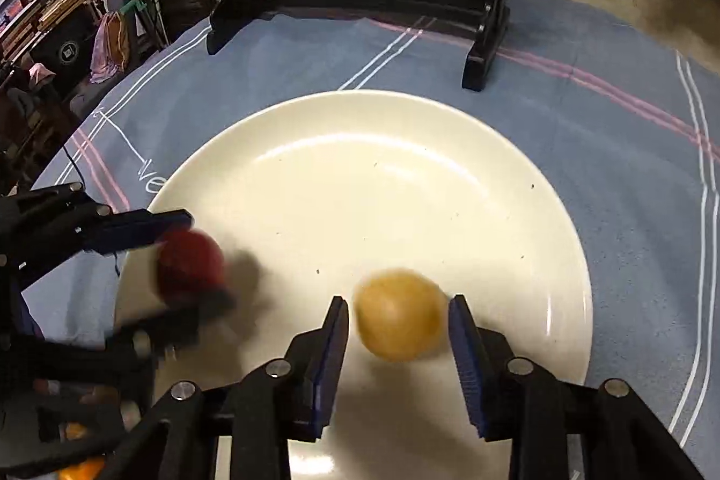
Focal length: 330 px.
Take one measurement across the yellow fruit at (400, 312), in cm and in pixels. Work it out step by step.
Actual span ≈ 3.9 cm
Opposite edges: (400, 268), (400, 362)
Span in the image = 362 - 268 = 94 px
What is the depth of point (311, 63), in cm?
27.9
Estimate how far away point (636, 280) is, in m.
0.153
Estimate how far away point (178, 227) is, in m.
0.138
